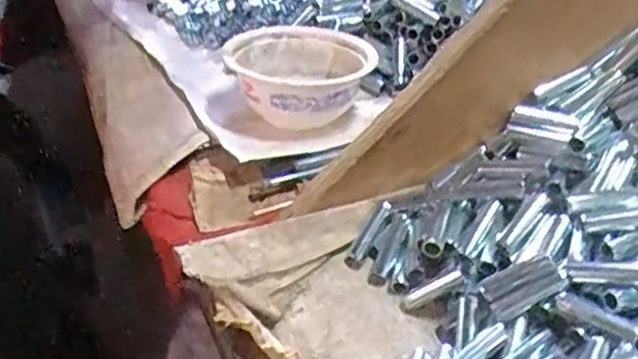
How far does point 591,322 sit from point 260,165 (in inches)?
9.52

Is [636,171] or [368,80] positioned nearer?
[636,171]

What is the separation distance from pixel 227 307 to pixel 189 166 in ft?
0.465

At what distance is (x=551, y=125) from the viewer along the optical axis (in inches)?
16.84

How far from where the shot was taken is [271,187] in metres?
0.477

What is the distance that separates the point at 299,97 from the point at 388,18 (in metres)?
0.134

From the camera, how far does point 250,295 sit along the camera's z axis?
404mm

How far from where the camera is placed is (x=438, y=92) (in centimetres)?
41.1

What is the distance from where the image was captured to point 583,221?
38.4 cm

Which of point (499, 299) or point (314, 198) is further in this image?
point (314, 198)

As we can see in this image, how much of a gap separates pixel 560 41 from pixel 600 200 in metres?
0.118

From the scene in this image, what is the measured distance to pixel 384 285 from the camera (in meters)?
0.425

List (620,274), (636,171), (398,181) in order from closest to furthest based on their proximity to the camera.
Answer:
1. (620,274)
2. (636,171)
3. (398,181)

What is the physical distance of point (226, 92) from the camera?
0.552 metres

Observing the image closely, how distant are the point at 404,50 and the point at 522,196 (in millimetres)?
202

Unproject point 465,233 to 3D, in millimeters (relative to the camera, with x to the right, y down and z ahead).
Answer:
(88, 32, 413)

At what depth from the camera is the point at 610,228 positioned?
1.250ft

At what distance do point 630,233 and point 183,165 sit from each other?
0.299m

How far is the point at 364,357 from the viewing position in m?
0.388

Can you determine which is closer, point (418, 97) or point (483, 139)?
point (418, 97)

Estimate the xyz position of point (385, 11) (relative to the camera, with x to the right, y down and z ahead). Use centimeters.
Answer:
(5.5, -14.0, 56.9)

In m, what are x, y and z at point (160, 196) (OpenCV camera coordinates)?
(-0.112, 0.012, 0.485)

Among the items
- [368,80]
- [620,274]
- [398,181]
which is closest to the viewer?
[620,274]
